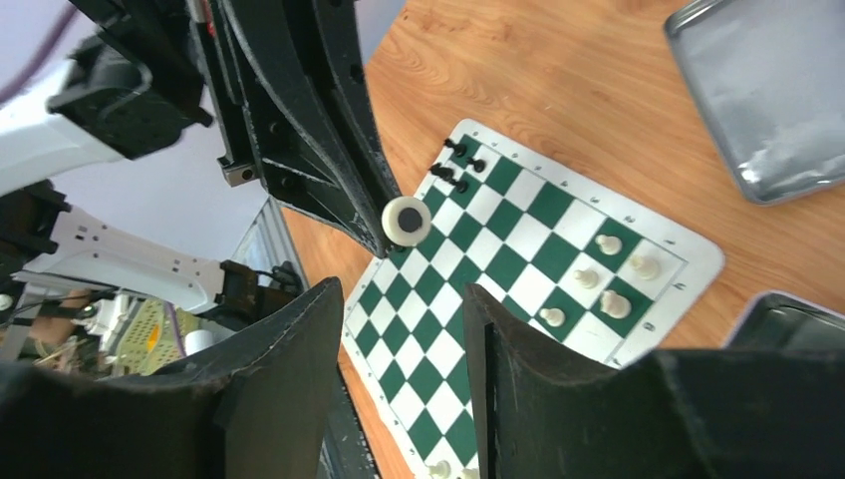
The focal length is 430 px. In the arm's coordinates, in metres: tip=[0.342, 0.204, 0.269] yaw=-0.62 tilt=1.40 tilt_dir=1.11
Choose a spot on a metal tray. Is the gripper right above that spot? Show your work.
Metal tray: at (758, 50)
Where the gripper would land: (638, 372)
Error right in the image ≈ 0.139 m
Error up in the image ≈ 0.221 m
Image right, in the arm's axes = (cos(yaw), sin(yaw)) = (cos(-0.62), sin(-0.62)) = (0.814, -0.581)
Image up, in the arm's axes = (-sin(yaw), cos(yaw)) = (0.581, 0.814)
Move = error right × image right + error up × image up = 0.139 × (0.814, -0.581) + 0.221 × (0.581, 0.814) = (0.242, 0.099) m
Goal = tip + move = (0.342, 0.204) + (0.242, 0.099) = (0.584, 0.303) m
Length of the move = √(0.242² + 0.099²) = 0.261 m
Lined up (within 0.02 m)? 0.261 ≥ 0.02, so no
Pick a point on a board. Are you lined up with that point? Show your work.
Board: at (517, 227)
Where the gripper would land: (638, 372)
Error right in the image ≈ -0.084 m
Error up in the image ≈ 0.151 m
Image right, in the arm's axes = (cos(yaw), sin(yaw)) = (cos(-0.62), sin(-0.62)) = (0.814, -0.581)
Image up, in the arm's axes = (-sin(yaw), cos(yaw)) = (0.581, 0.814)
Move = error right × image right + error up × image up = -0.084 × (0.814, -0.581) + 0.151 × (0.581, 0.814) = (0.019, 0.172) m
Goal = tip + move = (0.342, 0.204) + (0.019, 0.172) = (0.361, 0.376) m
Length of the move = √(0.019² + 0.172²) = 0.173 m
Lined up (within 0.02 m)? 0.173 ≥ 0.02, so no
